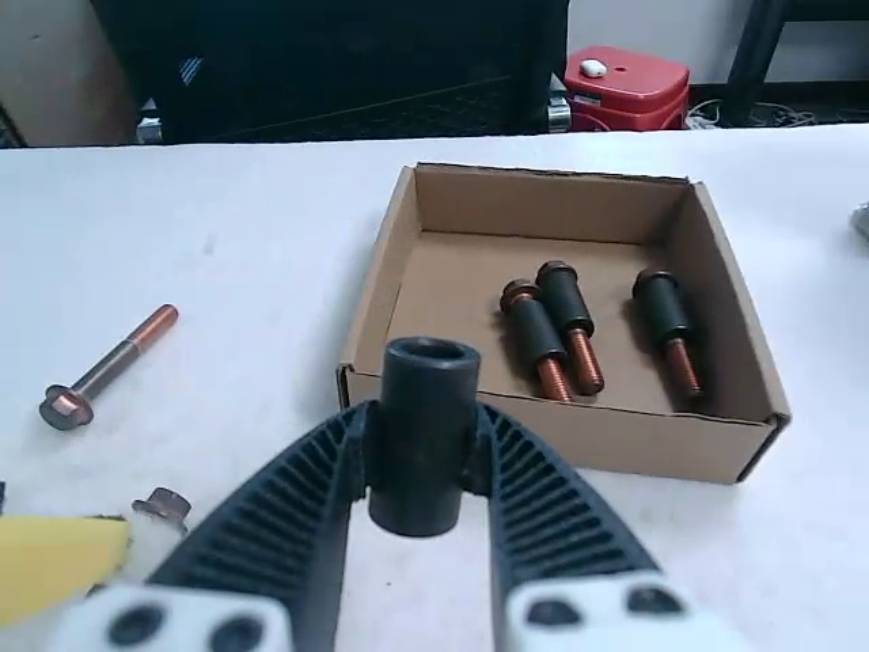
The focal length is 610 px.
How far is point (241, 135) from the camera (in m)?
0.712
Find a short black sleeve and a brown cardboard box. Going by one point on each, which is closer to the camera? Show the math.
Short black sleeve: at (424, 455), depth ≈ 12.1 cm
Brown cardboard box: at (570, 438), depth ≈ 22.4 cm
Compare the depths: 12.1 < 22.4
Closer to the camera: short black sleeve
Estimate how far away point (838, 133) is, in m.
0.447
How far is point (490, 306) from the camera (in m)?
0.303
